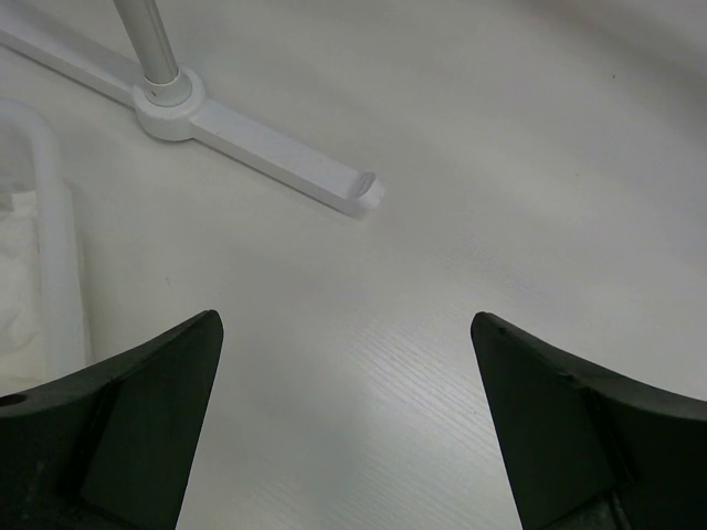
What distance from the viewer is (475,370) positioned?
1.050ft

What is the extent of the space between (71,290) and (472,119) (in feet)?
1.084

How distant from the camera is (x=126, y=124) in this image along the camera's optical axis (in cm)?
35.4

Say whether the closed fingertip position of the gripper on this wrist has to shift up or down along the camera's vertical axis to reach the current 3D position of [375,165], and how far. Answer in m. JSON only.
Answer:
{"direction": "up", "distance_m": 0.106}

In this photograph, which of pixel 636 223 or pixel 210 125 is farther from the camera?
pixel 636 223

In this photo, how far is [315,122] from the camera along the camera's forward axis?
368mm

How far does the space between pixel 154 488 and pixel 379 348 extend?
0.231 meters

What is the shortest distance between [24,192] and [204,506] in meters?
0.236

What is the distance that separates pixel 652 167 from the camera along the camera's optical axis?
382 mm

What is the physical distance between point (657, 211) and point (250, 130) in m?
0.352

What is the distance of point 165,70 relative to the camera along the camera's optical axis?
30.8 centimetres

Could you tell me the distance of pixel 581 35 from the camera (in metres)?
0.418

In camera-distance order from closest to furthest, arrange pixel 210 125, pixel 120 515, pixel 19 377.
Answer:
pixel 120 515
pixel 19 377
pixel 210 125

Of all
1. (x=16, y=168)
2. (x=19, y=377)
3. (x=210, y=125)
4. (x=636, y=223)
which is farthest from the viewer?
(x=636, y=223)

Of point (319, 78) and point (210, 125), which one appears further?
point (319, 78)

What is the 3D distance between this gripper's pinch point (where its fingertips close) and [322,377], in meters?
0.173

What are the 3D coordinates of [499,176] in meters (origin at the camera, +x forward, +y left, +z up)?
(0.367, -0.124, 0.079)

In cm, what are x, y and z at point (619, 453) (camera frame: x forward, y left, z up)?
(7.0, -4.3, -3.0)

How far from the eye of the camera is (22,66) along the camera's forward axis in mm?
361

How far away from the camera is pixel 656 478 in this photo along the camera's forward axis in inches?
2.43

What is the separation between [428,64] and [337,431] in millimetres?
325

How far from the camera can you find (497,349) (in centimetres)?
12.6

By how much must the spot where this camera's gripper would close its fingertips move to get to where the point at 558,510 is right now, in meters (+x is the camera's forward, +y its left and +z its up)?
(-0.059, -0.045, -0.032)

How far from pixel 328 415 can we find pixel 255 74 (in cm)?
29.2

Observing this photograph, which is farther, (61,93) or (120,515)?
(61,93)

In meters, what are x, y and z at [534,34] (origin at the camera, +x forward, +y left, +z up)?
(0.414, -0.174, 0.227)

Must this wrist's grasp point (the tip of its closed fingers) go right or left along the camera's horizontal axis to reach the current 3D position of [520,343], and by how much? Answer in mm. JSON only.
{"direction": "right", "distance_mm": 45}
